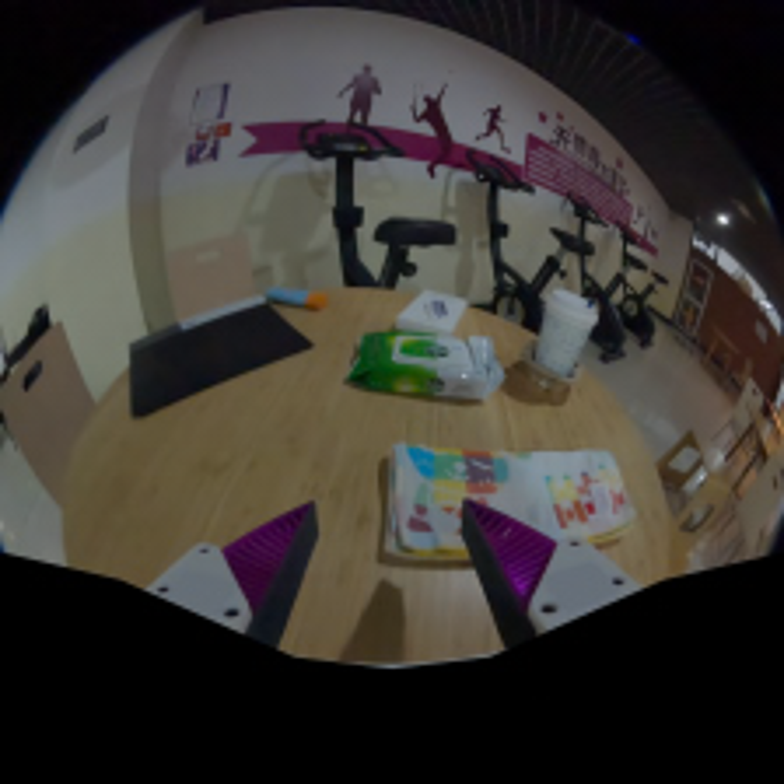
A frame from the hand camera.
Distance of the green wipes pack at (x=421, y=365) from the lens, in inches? 16.2 inches.
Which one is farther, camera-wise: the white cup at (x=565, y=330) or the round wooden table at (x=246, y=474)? The white cup.
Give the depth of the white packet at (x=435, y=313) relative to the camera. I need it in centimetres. 59.0 centimetres.
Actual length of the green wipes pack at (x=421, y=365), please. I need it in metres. 0.210 metres.
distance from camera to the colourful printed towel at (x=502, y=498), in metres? 0.281 metres.
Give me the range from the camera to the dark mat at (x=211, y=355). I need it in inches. 17.3 inches.
